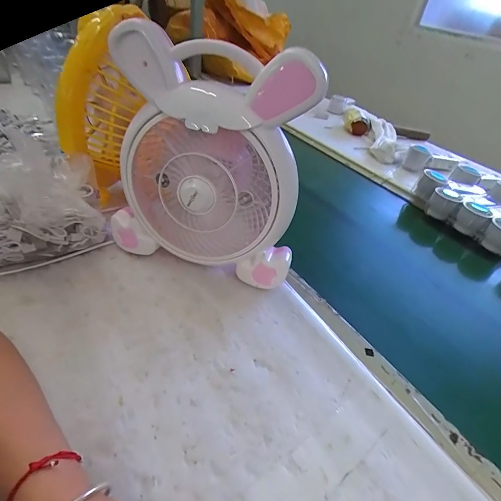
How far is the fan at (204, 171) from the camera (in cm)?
39.6
